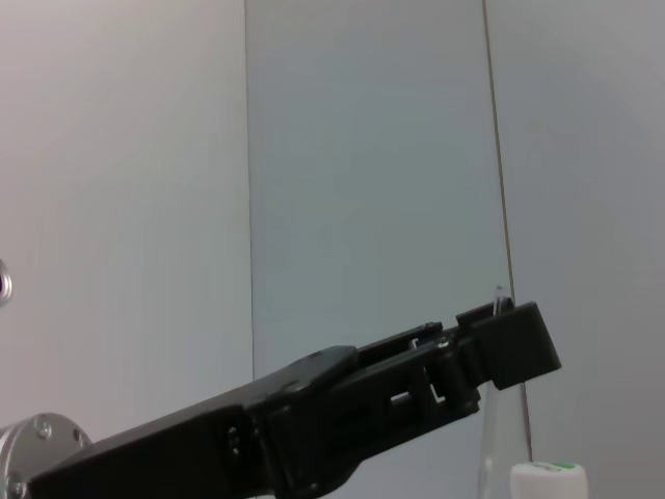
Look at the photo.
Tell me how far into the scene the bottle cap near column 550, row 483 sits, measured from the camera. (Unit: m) approximately 0.269 meters
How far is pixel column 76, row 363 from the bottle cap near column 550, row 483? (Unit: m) approximately 0.557 meters
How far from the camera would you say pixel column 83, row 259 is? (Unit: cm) approximately 70.1 centimeters
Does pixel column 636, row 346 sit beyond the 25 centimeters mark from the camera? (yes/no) yes
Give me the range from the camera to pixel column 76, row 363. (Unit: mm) approximately 682 millimeters
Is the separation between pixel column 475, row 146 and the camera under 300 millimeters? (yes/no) no
